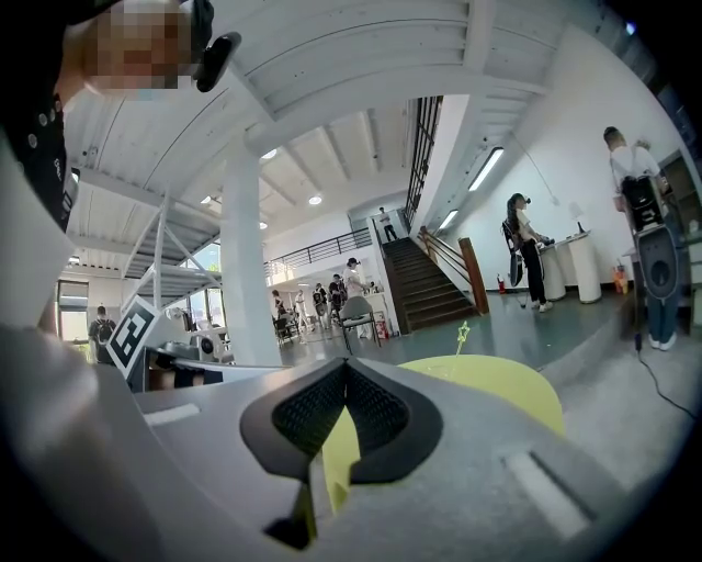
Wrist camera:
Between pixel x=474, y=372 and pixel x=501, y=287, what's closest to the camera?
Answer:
Pixel x=474, y=372.
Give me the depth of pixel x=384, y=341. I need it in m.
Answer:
2.37 m.
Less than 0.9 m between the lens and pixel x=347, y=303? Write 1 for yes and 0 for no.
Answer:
0
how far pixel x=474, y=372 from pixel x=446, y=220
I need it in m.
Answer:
4.60 m.
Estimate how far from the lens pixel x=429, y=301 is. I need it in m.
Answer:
2.83 m.
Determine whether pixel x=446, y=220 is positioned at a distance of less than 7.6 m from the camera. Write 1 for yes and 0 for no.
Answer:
1
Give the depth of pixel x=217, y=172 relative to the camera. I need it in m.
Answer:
1.26 m.
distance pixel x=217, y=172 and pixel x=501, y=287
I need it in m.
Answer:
5.18 m.
